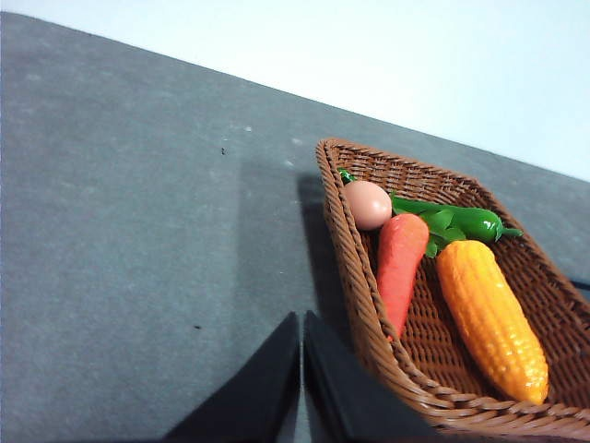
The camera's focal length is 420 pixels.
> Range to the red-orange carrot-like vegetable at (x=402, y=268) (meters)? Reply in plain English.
The camera is separated from the red-orange carrot-like vegetable at (x=402, y=268) by 0.309 m.
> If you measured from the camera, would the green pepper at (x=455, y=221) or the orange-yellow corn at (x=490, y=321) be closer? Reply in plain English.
Comparing the green pepper at (x=455, y=221) with the orange-yellow corn at (x=490, y=321), the nearer to the camera is the orange-yellow corn.
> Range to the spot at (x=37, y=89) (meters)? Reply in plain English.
The image puts the spot at (x=37, y=89) at a depth of 0.438 m.
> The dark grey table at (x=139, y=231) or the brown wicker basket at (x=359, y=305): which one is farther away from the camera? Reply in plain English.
Of the two, the dark grey table at (x=139, y=231) and the brown wicker basket at (x=359, y=305), the farther is the dark grey table.
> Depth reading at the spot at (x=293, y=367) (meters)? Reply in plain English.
The distance between the lens and the spot at (x=293, y=367) is 0.097 m.
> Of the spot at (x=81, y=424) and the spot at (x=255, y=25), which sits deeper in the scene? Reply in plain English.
Of the two, the spot at (x=81, y=424) and the spot at (x=255, y=25), the farther is the spot at (x=255, y=25).
